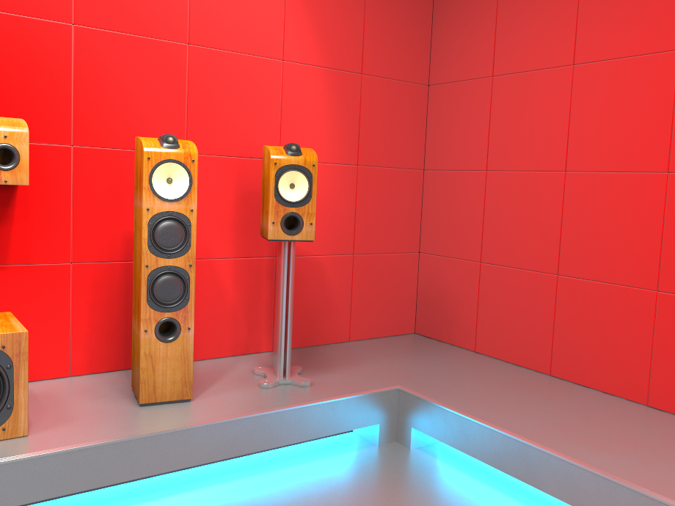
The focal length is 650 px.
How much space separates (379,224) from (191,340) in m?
1.52

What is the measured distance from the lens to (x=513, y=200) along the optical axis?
11.0ft

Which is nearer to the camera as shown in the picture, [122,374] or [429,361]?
[122,374]

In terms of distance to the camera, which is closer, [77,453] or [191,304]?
[77,453]

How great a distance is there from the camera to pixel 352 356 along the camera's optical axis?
3395 millimetres

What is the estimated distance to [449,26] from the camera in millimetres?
3699

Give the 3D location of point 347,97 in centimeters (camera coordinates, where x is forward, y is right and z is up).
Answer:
(353, 5, 84)

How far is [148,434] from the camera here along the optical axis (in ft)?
7.41

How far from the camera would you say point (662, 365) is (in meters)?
2.72

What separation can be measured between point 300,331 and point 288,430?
3.19 ft

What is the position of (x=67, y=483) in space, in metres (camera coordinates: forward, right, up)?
(2.12, -0.87, -0.75)

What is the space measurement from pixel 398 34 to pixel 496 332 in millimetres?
1756

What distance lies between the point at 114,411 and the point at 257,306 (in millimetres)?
1039

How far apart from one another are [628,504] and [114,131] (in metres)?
2.44

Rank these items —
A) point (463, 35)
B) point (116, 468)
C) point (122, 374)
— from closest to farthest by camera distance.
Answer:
1. point (116, 468)
2. point (122, 374)
3. point (463, 35)

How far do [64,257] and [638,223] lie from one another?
247 cm

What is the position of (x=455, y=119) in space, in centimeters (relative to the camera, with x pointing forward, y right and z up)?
(367, 67, 76)

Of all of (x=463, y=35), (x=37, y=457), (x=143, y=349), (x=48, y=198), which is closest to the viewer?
(x=37, y=457)

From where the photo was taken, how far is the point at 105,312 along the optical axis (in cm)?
292

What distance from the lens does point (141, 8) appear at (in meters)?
2.86

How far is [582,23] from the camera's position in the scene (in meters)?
3.00

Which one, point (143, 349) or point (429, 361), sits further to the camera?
point (429, 361)

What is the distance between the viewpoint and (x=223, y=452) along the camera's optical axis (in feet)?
7.99
